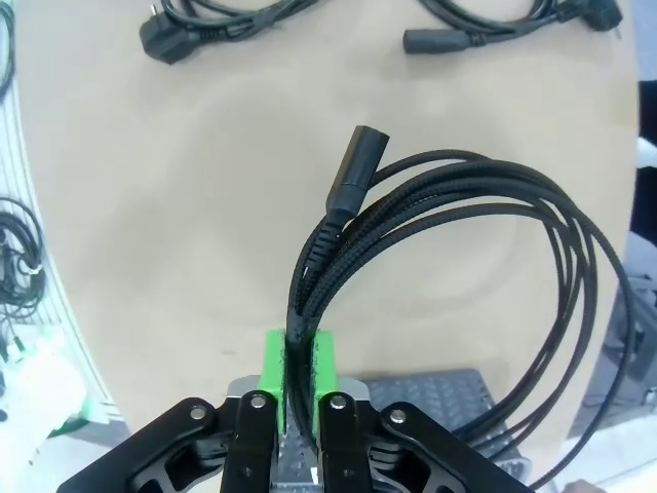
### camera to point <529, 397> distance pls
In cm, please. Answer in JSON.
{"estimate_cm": 36.3}

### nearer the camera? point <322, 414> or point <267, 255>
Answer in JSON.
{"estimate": "point <322, 414>"}

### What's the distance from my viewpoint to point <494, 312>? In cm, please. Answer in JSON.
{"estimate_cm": 32.1}

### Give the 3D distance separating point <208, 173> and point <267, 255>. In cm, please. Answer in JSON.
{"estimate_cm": 8.4}

